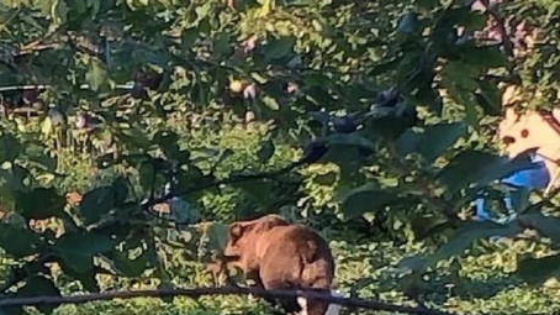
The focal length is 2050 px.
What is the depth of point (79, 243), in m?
1.803
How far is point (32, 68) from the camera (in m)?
2.641
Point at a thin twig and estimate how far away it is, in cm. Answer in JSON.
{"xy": [223, 183], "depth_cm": 207.5}
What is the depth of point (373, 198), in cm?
145.1
